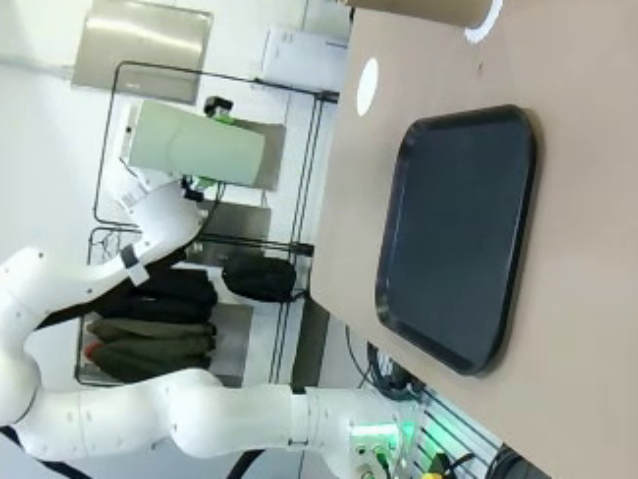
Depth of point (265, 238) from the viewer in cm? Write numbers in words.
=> four hundred sixty-four centimetres
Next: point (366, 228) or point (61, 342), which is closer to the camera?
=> point (366, 228)
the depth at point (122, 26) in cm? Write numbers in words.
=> four hundred forty-four centimetres
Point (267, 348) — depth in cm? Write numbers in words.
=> four hundred sixty-seven centimetres
